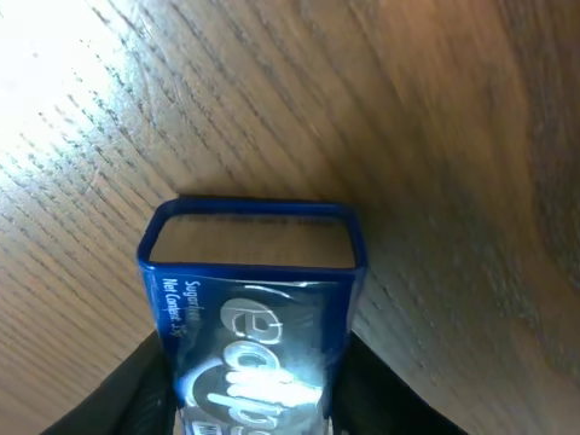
What is the distance between the camera and the blue gum pack located at x=255, y=315?
(A) 12.8 cm
(B) 6.7 cm
(B) 6.7 cm
Would you say pixel x=433, y=51 or pixel x=62, y=273 is farther from the camera?
(A) pixel x=62, y=273
(B) pixel x=433, y=51
(A) pixel x=62, y=273
Which is nearest the camera out of pixel x=33, y=320 and pixel x=422, y=99?
(A) pixel x=33, y=320
(B) pixel x=422, y=99
(B) pixel x=422, y=99
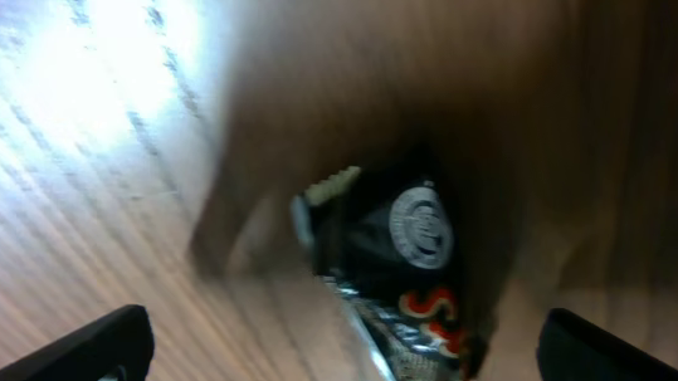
What is the distance between the camera and the dark packet located at x=404, y=249?
(A) 7.4 cm
(B) 4.6 cm
(C) 12.0 cm
(D) 19.5 cm
(A) 7.4 cm
Would you say pixel x=142, y=286 or pixel x=604, y=167 is farther from the camera?
(A) pixel x=142, y=286
(B) pixel x=604, y=167
(A) pixel x=142, y=286
Which is nearest the camera out of pixel x=437, y=3 and pixel x=15, y=244?
(A) pixel x=437, y=3
(B) pixel x=15, y=244
(A) pixel x=437, y=3
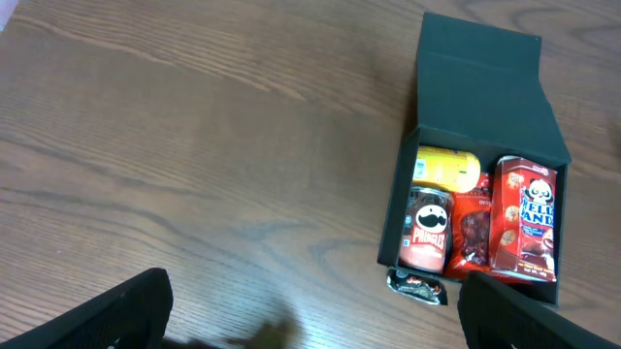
What is the distance between the camera and the container located at x=480, y=81?
(A) 30.0 cm
(B) 47.8 cm
(B) 47.8 cm
Would you say pixel x=138, y=316 or pixel x=132, y=174 is farther from the camera?
(A) pixel x=132, y=174
(B) pixel x=138, y=316
(A) pixel x=132, y=174
Which is nearest the camera out of pixel x=158, y=312 and pixel x=329, y=182?
(A) pixel x=329, y=182
(B) pixel x=158, y=312
(B) pixel x=158, y=312
